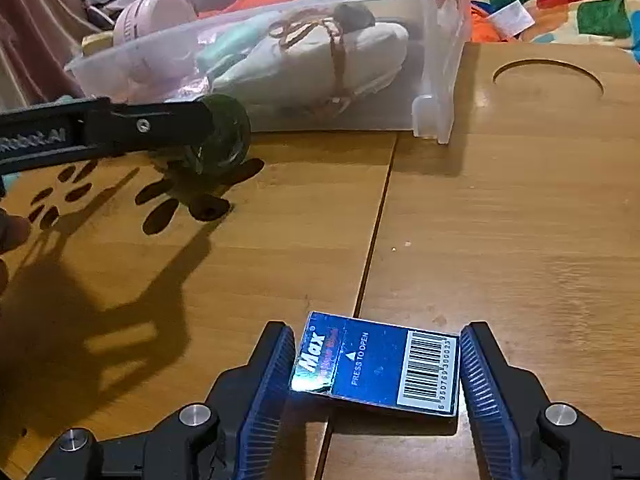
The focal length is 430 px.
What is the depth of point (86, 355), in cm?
14.6
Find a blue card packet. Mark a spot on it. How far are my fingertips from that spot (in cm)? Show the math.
Where the fingertips would meet: pixel (375, 346), depth ≈ 12.9 cm
Blue card packet: pixel (389, 366), depth ≈ 11.5 cm
Ahead = object depth - fingertip depth = 11.5 - 12.9 = -1.4 cm
Right of the fingertips ≈ 0.4 cm
Down from the fingertips ≈ 0.2 cm
Straight-line distance = √(ahead² + right² + down²) = √((-1.4)² + 0.4² + 0.2²) = 1.5 cm
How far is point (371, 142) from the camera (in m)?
0.211
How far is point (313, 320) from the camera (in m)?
0.124
